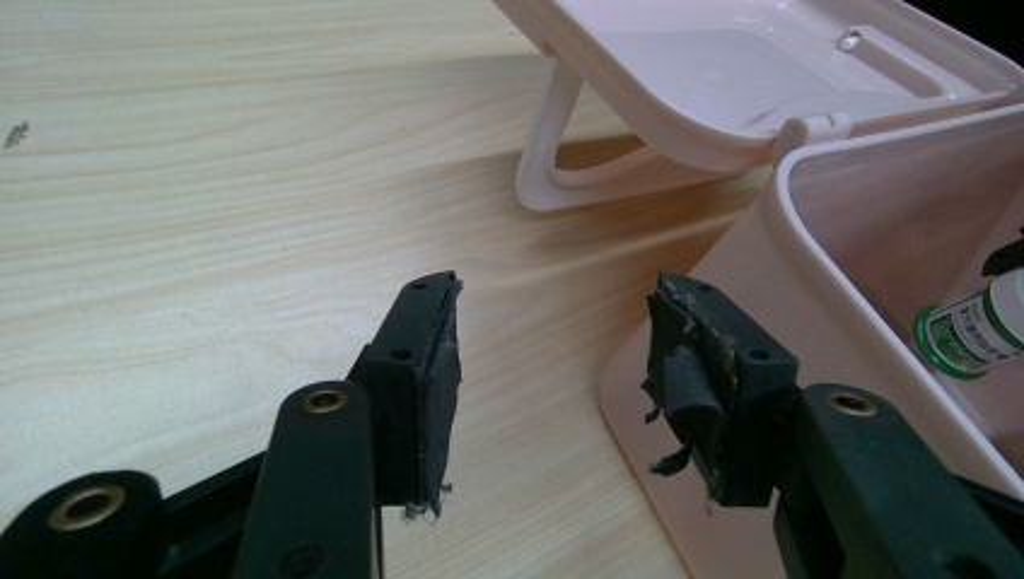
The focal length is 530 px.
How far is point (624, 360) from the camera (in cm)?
20.5
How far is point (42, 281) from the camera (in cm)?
19.3
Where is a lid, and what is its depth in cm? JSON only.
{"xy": [716, 68], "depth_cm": 24.3}
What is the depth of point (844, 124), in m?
0.142
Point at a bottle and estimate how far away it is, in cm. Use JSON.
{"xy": [969, 331], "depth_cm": 22.8}
